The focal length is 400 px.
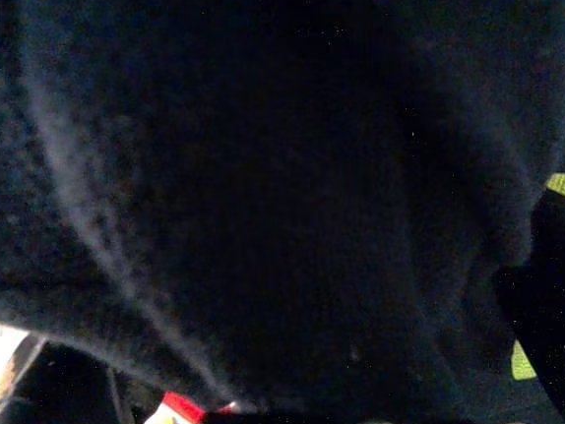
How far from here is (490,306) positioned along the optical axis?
3.26 inches

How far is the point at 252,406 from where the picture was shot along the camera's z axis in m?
0.063

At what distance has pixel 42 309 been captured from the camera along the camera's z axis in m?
0.058

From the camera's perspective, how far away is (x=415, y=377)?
66 mm

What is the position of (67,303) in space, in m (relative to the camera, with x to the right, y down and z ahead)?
(-0.032, 0.014, 0.059)

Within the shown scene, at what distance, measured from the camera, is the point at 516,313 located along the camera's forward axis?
0.234 ft

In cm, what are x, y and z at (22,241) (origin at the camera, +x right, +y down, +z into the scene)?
(-3.7, 0.4, 5.6)

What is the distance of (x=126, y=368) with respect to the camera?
0.200 ft

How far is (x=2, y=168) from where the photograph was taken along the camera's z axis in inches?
2.09

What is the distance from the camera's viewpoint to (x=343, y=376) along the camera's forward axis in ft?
0.208

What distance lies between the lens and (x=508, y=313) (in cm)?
7.3

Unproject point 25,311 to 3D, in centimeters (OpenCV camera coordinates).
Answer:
(-3.7, 1.4, 5.8)
